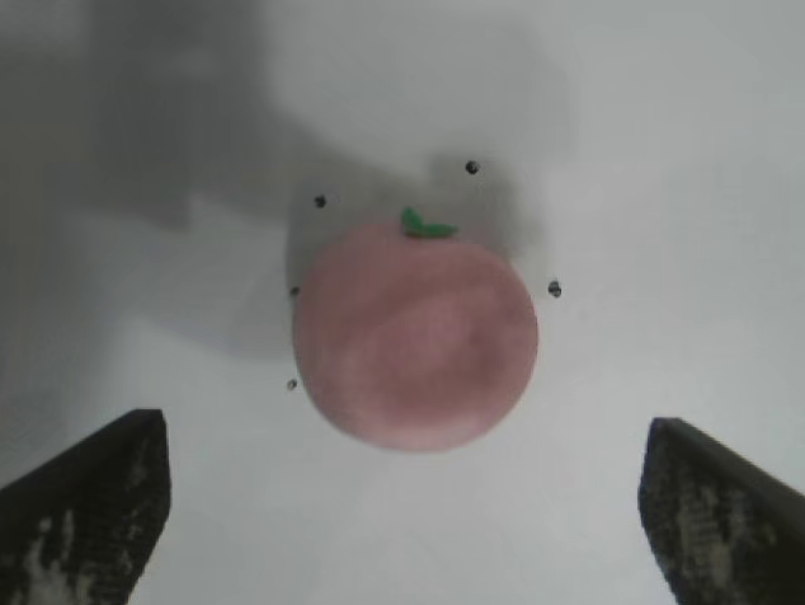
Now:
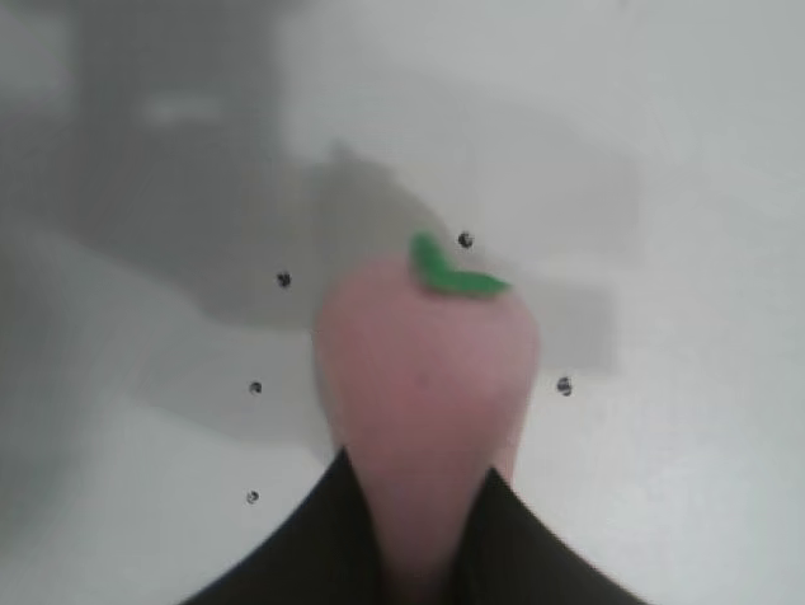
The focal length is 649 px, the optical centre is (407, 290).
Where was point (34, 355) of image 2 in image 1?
[128, 267]
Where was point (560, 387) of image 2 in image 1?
[551, 289]
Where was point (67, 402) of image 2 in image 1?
[155, 305]
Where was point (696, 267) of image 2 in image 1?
[661, 195]
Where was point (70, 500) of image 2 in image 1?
[156, 384]
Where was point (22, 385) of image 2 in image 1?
[117, 292]
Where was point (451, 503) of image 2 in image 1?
on the gripper
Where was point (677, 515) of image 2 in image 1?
[644, 396]
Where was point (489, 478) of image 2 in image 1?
on the gripper
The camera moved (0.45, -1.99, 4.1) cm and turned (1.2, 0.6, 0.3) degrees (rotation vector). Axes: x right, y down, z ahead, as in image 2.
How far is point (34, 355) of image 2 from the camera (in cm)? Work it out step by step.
Same point in image 1: (128, 267)
Lens distortion: small
With the camera's turn undone = (128, 267) rotated by (-1.2, -0.6, -0.3) degrees = (120, 282)
Shift in x = 120 - 34 = 86 px
Pixels from centre = 120 - 407 = -287 px
Depth = (focal length * move right - pixels from centre * move ahead) / shift = (649 * 0.45 - (-287) * 4.1) / 86 = (292.05 - (-1176.7)) / 86 = 1468.75 / 86 = 17.1 cm
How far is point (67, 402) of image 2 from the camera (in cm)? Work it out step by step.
Same point in image 1: (155, 305)
Lens distortion: small
With the camera's turn undone = (155, 305) rotated by (-1.2, -0.6, -0.3) degrees = (147, 320)
Shift in y = 320 - 402 = -82 px
Pixels from centre = 320 - 290 = 30 px
Depth = (focal length * move down - pixels from centre * move ahead) / shift = (649 * (-1.99) - 30 * 4.1) / (-82) = (-1291.51 - 123) / (-82) = -1414.51 / (-82) = 17.3 cm
